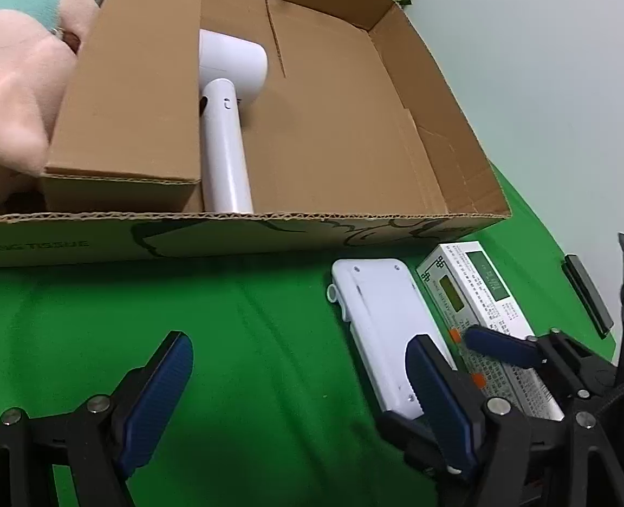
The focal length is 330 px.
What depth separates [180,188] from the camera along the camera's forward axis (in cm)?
12.0

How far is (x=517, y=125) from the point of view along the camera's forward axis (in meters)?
0.638

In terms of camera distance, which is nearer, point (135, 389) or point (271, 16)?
point (135, 389)

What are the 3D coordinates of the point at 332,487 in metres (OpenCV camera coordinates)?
(0.012, 0.121, 0.141)

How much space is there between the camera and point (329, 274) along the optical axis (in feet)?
0.750

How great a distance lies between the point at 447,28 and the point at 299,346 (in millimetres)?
994

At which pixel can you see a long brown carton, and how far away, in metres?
(134,77), 0.114 metres

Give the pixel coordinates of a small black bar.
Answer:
(586, 299)

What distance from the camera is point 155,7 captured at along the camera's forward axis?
132mm

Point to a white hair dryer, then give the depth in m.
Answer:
[226, 125], 0.189 m

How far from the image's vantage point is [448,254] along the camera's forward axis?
24.2cm

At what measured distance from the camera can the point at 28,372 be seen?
108mm

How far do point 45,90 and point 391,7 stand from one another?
1.559 ft

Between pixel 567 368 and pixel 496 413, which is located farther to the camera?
pixel 567 368

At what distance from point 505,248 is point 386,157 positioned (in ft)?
0.743

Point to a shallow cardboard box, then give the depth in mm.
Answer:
(199, 239), 157 mm

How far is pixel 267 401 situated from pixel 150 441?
94mm

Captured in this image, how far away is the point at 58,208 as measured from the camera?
4.14 inches

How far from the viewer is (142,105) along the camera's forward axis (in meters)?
0.113

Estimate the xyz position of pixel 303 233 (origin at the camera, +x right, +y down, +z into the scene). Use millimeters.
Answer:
(-5, -11, 185)

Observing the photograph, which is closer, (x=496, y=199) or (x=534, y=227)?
(x=496, y=199)
